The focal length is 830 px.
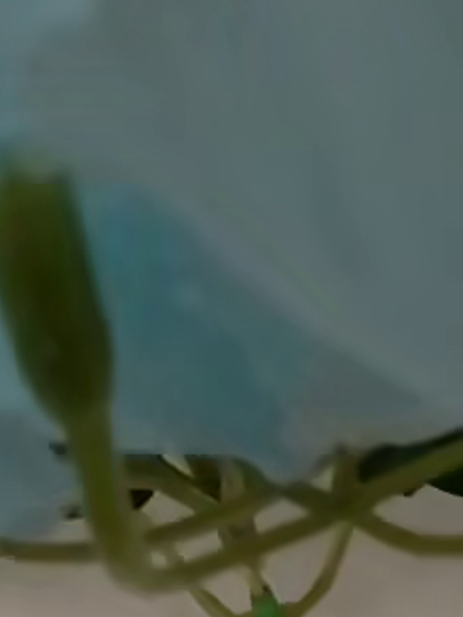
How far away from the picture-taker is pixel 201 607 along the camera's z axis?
0.490ft

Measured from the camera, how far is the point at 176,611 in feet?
0.49

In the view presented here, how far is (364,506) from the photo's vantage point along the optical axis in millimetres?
144

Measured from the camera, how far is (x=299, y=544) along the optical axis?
147mm

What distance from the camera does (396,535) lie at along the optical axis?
0.15 m
